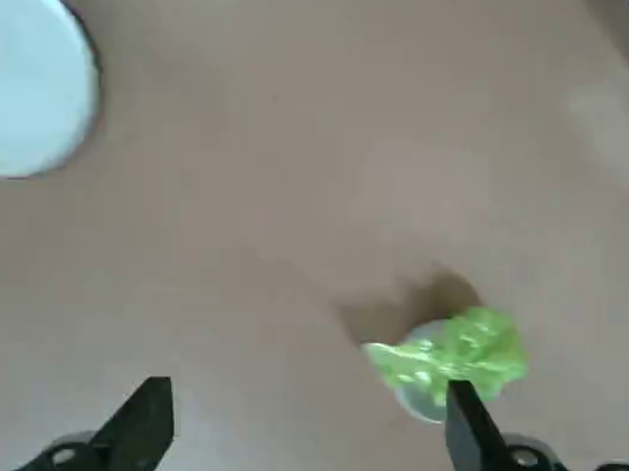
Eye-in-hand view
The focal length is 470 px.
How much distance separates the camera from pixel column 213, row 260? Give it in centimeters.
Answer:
That's 49.9 cm.
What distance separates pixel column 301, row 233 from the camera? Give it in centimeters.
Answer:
49.4 cm, roughly.
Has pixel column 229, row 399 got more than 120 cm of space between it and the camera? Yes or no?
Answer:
No
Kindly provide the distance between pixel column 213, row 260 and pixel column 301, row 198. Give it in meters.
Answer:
0.115 m
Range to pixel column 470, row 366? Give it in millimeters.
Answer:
That's 475 mm.
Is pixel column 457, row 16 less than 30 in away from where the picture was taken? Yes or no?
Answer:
Yes
